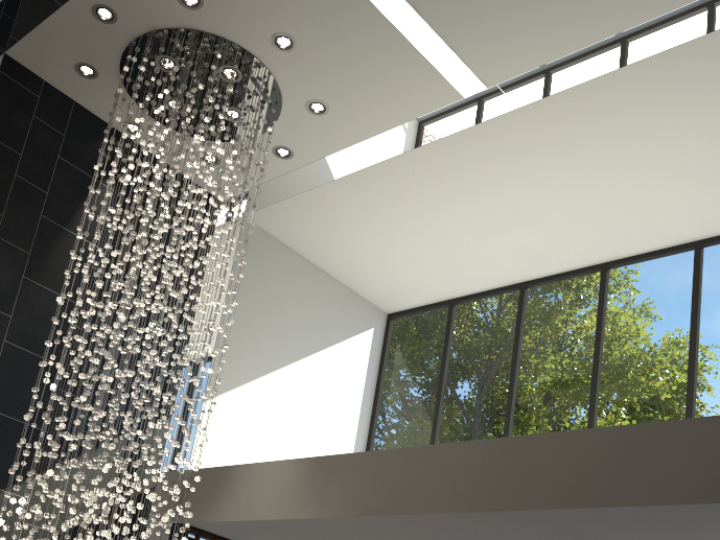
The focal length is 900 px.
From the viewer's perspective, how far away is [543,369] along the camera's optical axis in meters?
8.77

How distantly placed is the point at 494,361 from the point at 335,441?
72.2 inches

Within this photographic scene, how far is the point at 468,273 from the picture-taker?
9.44 metres

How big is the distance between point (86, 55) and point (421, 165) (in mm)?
2838

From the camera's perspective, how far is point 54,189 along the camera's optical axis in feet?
24.6

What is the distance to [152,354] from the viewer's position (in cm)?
593

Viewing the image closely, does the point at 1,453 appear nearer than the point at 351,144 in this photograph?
Yes

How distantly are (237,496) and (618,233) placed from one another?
4119 millimetres

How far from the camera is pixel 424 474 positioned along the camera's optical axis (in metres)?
6.08

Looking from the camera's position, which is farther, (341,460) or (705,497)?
(341,460)

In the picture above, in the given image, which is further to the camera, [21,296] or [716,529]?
[21,296]

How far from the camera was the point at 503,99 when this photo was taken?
714cm

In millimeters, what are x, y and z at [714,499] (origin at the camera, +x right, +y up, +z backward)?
(1874, -1213, -4761)

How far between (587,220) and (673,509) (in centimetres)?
381

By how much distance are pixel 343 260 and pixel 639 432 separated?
4.82 meters

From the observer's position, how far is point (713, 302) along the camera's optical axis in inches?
315

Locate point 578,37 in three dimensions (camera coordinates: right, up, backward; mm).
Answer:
(1432, 1494, -6515)

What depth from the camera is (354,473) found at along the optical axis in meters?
6.51

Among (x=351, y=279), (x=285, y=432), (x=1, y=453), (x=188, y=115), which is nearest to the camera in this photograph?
(x=1, y=453)

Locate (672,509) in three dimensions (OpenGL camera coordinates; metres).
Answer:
(1.73, -1.32, -4.95)

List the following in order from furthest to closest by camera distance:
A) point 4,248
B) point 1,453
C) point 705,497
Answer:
point 4,248 > point 1,453 > point 705,497

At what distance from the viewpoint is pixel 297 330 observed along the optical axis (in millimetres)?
9332

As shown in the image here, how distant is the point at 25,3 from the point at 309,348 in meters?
4.16
